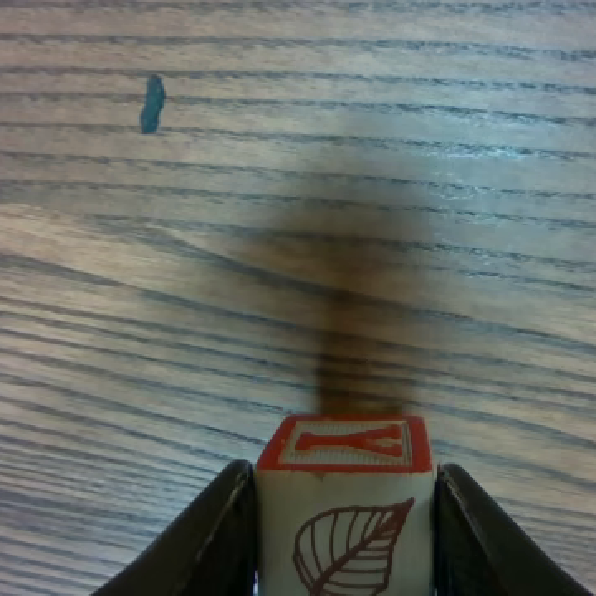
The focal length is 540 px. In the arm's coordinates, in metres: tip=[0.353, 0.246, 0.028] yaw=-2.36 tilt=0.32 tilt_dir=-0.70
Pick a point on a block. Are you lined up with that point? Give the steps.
Block: pixel (343, 464)
Going straight down, the gripper lands at: (343, 492)
Gap right in the picture ≈ 0.000 m
Gap up in the picture ≈ 0.007 m
Picture right, in the arm's axes = (cos(yaw), sin(yaw)) = (cos(-2.36), sin(-2.36)) = (-0.710, -0.704)
Picture up, in the arm's axes = (-sin(yaw), cos(yaw)) = (0.704, -0.710)
Move = gap right × picture right + gap up × picture up = 0.000 × (-0.710, -0.704) + 0.007 × (0.704, -0.710) = (0.005, -0.005) m
Goal = tip + move = (0.353, 0.246) + (0.005, -0.005) = (0.358, 0.241) m
Distance to move = √(0.005² + (-0.005)²) = 0.007 m
Lined up (within 0.02 m)? 0.007 < 0.02, so yes
